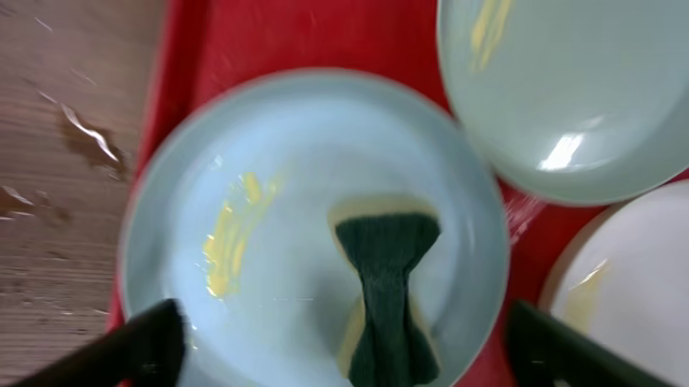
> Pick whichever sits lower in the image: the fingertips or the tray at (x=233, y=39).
the fingertips
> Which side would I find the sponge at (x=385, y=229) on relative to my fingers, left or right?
right
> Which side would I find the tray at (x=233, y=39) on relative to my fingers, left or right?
left
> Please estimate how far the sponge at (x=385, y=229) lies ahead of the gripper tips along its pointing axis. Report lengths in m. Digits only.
0.061
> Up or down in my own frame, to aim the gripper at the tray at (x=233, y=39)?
up
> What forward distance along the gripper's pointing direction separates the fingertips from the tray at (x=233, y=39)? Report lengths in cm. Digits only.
11.2
